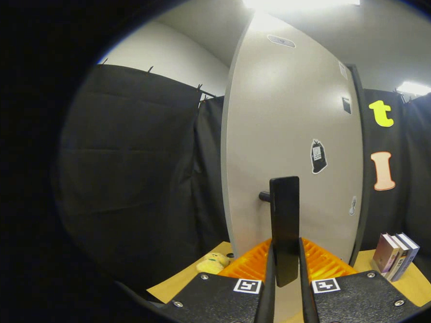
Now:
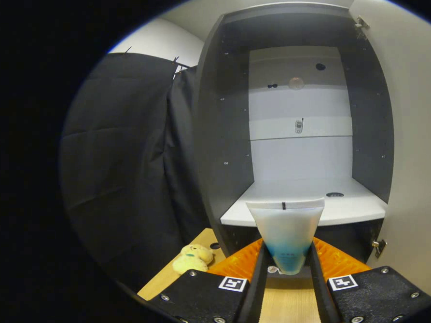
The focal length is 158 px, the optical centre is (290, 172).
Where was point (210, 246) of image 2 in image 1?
[227, 255]
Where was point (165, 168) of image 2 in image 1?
[192, 190]
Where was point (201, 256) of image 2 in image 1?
[220, 261]
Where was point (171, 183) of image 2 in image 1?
[196, 202]
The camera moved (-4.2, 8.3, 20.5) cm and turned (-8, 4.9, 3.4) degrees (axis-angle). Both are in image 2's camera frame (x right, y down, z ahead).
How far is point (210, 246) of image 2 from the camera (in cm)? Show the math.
In image 1: (227, 255)
Lens distortion: too large to triangulate
Estimated depth ≈ 53.4 cm
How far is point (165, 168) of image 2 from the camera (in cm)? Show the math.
In image 1: (192, 190)
Lens distortion: too large to triangulate
Estimated depth ≈ 71.9 cm
